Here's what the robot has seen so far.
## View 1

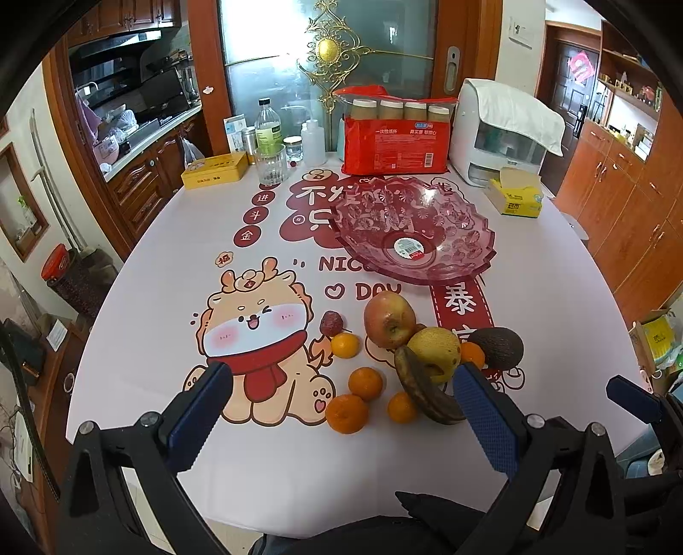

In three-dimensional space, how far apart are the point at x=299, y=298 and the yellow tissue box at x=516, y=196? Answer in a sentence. A string stretched from the point at x=299, y=298 to the yellow tissue box at x=516, y=196 would measure 21.8 in.
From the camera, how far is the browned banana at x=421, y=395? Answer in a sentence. The camera sees the browned banana at x=421, y=395 at a depth of 9.2 in.
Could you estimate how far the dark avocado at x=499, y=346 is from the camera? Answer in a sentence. From the viewpoint of this photo, the dark avocado at x=499, y=346 is 11.1 in away.
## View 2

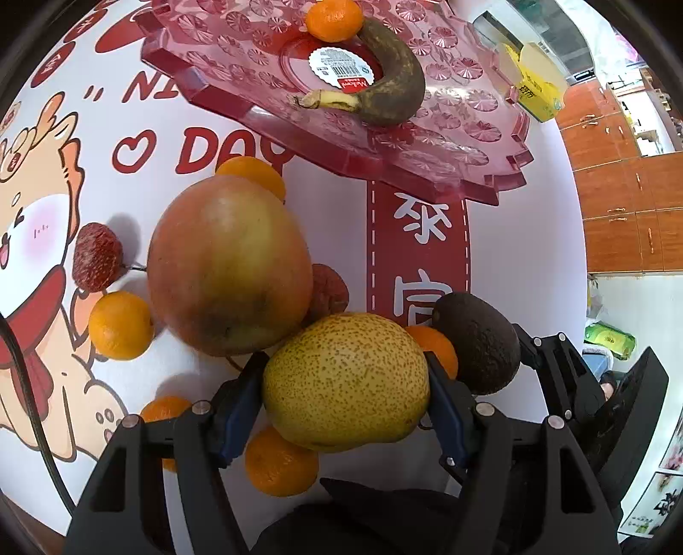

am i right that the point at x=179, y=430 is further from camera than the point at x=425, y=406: No.
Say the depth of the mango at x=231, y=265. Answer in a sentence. The camera is separated from the mango at x=231, y=265 by 2.6 in.
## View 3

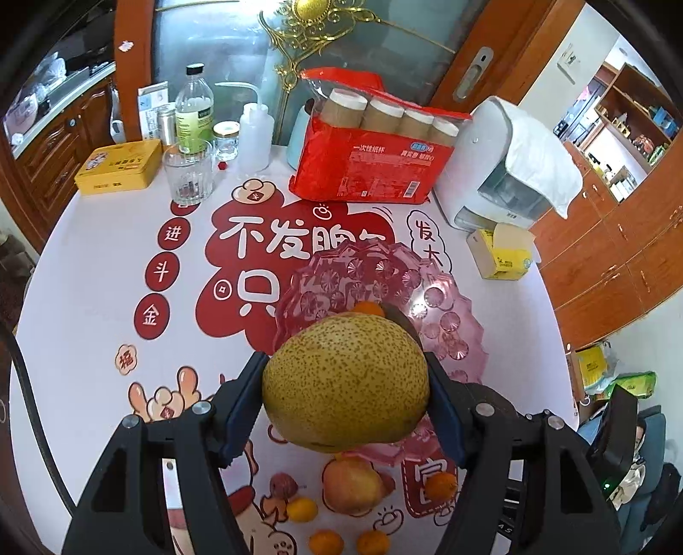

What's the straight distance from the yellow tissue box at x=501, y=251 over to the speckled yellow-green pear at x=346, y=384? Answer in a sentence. The segment joining the yellow tissue box at x=501, y=251 and the speckled yellow-green pear at x=346, y=384 has a length of 20.3 in.
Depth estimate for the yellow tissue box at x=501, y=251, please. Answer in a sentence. The camera's distance to the yellow tissue box at x=501, y=251 comes out to 18.1 in.
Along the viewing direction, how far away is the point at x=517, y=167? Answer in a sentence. Measured from the camera, the point at x=517, y=167 is 13.0 in away.
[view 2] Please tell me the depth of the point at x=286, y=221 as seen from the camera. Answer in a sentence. From where the picture was taken, the point at x=286, y=221 is about 3.2 in away.
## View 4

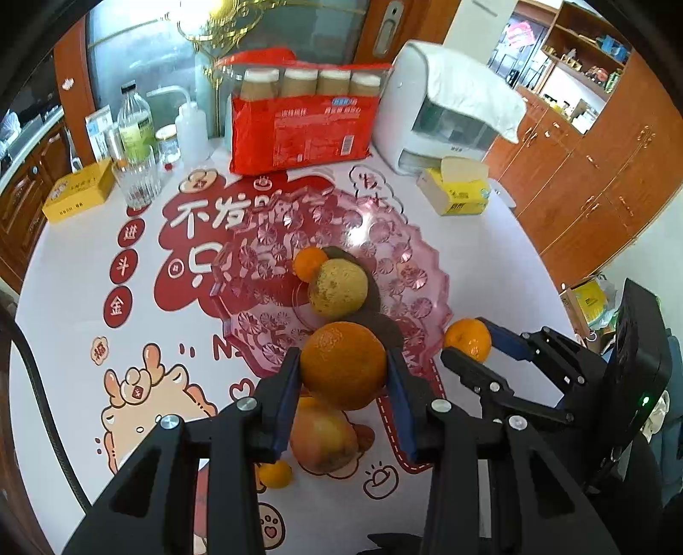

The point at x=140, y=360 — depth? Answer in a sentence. The point at x=140, y=360 lies at roughly 9.7 in from the camera.
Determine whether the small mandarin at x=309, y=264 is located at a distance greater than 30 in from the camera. No.
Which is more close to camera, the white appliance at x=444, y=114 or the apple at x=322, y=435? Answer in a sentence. Of the white appliance at x=444, y=114 and the apple at x=322, y=435, the one in front from the camera's view is the apple.
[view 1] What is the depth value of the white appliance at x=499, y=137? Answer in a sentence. The distance from the camera to the white appliance at x=499, y=137 is 19.0 in.
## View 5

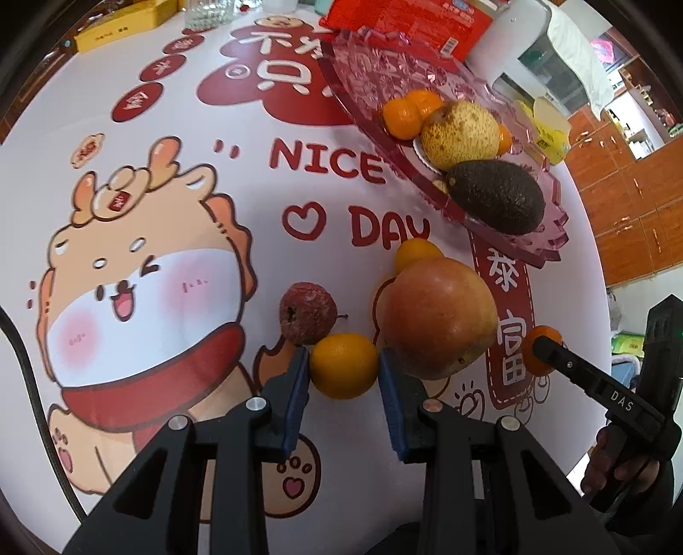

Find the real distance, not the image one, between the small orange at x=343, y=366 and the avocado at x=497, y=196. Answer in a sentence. The distance of the small orange at x=343, y=366 from the avocado at x=497, y=196 is about 6.0 in.
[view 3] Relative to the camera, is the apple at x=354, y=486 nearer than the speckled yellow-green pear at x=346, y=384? No.
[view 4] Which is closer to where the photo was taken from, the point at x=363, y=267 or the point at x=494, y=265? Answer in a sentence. Out of the point at x=363, y=267 and the point at x=494, y=265, closest to the camera is the point at x=363, y=267.
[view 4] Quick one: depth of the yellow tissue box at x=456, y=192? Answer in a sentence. In camera coordinates, the yellow tissue box at x=456, y=192 has a depth of 17.9 in.
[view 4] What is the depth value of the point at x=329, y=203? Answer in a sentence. From where the picture was taken, the point at x=329, y=203 is about 13.9 in away.
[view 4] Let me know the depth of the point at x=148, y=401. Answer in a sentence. The point at x=148, y=401 has a depth from the camera of 8.9 in.
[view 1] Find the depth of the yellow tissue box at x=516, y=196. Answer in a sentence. The depth of the yellow tissue box at x=516, y=196 is 19.7 in.
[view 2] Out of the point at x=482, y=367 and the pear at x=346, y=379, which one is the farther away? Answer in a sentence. Between the pear at x=346, y=379 and the point at x=482, y=367, the one that lies farther from the camera is the point at x=482, y=367.
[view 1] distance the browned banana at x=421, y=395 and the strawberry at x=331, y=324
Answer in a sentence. The real-world distance between the browned banana at x=421, y=395 and the strawberry at x=331, y=324 is approximately 5.8 in.
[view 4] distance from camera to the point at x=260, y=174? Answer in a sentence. From the lens, the point at x=260, y=174 is about 17.3 in away.
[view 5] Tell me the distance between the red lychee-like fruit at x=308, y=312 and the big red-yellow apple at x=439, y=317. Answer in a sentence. The distance from the red lychee-like fruit at x=308, y=312 to the big red-yellow apple at x=439, y=317 is 2.5 in.
